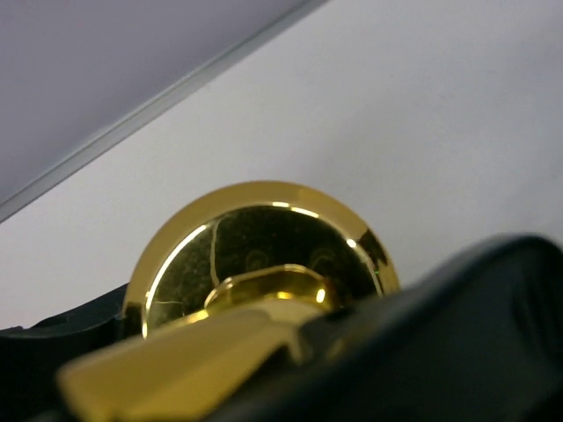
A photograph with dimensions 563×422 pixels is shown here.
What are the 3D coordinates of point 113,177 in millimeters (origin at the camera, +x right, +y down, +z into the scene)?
(-248, -59, 516)

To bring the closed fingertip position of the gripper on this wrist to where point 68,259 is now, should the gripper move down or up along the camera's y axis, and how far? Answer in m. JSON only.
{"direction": "down", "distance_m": 0.046}

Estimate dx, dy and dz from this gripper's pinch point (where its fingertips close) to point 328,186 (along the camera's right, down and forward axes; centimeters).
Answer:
(7.0, -5.5, 29.1)

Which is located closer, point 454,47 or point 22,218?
point 454,47

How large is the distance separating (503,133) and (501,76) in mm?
81

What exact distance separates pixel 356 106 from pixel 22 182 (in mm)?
535

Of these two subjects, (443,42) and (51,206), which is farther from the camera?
(51,206)

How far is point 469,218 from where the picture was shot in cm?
39.3

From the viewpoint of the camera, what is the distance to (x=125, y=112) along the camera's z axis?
0.547 metres

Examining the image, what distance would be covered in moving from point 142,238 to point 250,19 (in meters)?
0.366

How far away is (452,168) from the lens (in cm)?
41.3

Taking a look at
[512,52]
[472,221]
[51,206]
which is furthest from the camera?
[51,206]

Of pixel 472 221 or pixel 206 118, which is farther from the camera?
pixel 206 118

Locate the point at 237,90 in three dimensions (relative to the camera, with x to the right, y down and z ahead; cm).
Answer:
(-6.0, -18.7, 51.1)

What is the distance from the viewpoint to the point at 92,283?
0.475 meters

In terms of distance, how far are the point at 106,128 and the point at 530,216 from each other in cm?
59.9

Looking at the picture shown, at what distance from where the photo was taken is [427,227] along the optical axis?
1.313 feet

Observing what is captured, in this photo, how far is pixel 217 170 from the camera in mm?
481

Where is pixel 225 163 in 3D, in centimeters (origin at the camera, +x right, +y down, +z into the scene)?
(-7.3, -7.3, 48.1)

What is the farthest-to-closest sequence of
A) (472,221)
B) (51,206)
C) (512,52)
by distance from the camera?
(51,206), (512,52), (472,221)

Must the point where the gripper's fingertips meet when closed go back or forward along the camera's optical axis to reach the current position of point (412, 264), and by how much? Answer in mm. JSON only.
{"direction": "forward", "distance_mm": 244}

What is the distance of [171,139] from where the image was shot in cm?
51.2

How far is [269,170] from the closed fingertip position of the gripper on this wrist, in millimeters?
325

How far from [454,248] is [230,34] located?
443 mm

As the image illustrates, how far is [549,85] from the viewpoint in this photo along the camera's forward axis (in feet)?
1.359

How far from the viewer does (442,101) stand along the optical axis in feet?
1.437

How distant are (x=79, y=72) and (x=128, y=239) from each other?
0.234 metres
